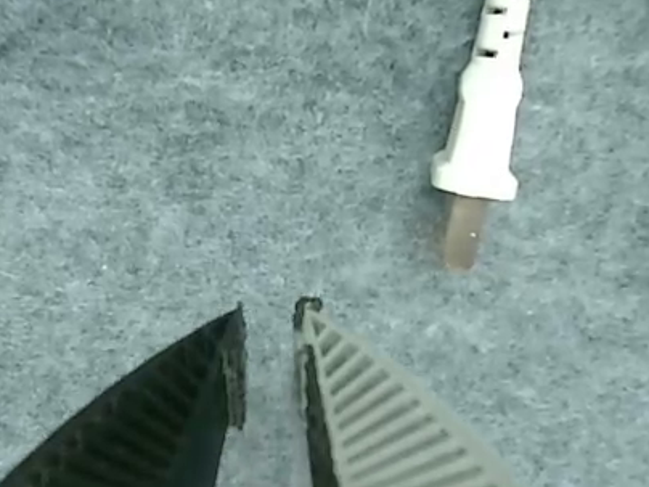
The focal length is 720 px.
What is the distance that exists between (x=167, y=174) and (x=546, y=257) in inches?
3.20

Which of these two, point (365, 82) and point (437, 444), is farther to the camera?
point (365, 82)

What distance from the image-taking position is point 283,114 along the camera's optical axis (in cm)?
14.3

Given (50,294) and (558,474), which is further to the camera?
(558,474)

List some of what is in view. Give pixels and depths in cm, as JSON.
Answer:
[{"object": "plug", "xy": [487, 129], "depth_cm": 12.7}]

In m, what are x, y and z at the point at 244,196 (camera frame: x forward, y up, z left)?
(0.150, 0.010, 0.017)

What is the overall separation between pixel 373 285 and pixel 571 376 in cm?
5.0

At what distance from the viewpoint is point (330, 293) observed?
16.0cm

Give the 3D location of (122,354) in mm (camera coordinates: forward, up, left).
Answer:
(166, -26, 47)

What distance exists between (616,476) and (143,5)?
0.152 m

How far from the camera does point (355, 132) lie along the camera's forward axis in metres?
0.145

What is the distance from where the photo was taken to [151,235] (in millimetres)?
153

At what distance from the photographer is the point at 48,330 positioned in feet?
0.535

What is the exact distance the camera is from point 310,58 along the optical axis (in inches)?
5.44

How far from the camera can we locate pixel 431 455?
87mm

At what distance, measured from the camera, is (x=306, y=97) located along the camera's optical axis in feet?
0.464

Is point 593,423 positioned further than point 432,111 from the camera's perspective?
Yes
